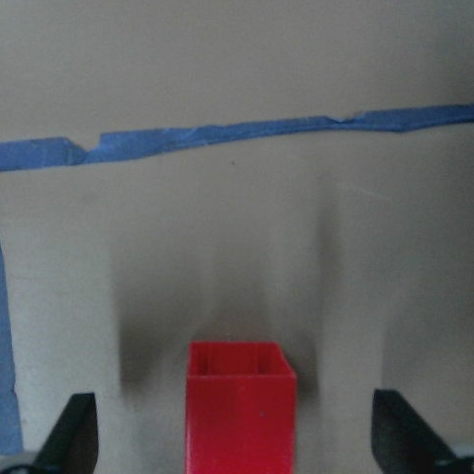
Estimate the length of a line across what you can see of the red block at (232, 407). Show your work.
Real span ≈ 3.1 cm
Edge pixels: (185, 407), (295, 407)
Span in the image = 295 − 185 = 110 px
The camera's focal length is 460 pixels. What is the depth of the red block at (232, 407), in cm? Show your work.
Depth = focal length × real span ÷ span in the image = 460 × 3.1 ÷ 110 = 13.0 cm
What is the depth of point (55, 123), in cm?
15.6
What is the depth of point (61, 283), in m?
0.16
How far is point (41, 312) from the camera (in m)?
0.16
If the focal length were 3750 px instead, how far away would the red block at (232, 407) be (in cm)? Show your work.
Depth = focal length × real span ÷ span in the image = 3750 × 3.1 ÷ 110 = 105.7 cm
